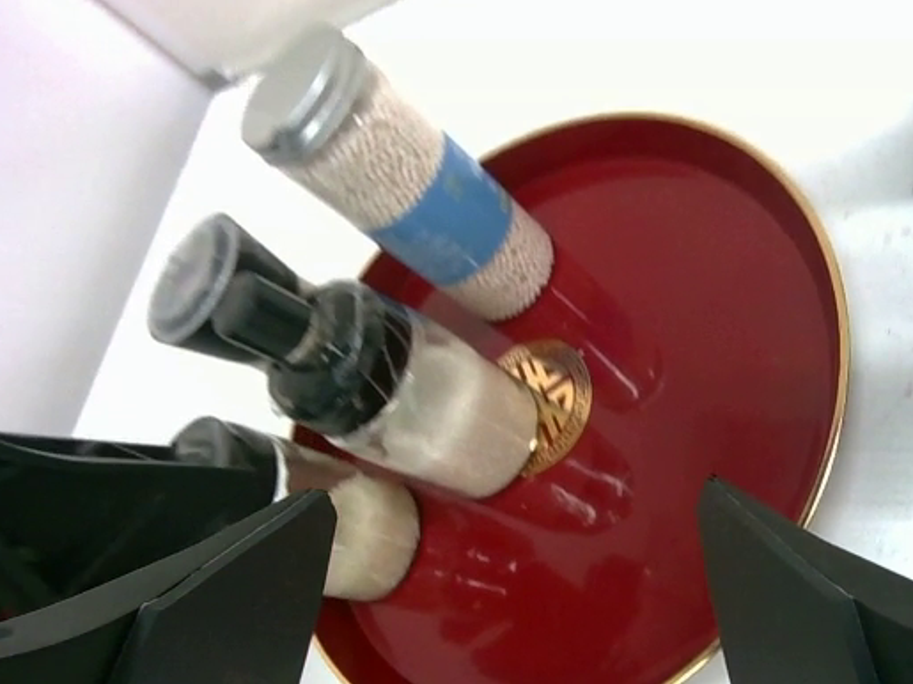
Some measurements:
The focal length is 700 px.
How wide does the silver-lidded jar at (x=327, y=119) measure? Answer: around 5.3 cm
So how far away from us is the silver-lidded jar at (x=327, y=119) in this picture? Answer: around 25.6 cm
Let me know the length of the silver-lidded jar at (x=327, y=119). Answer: around 15.7 cm
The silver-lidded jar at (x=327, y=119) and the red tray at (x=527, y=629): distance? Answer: around 21.8 cm
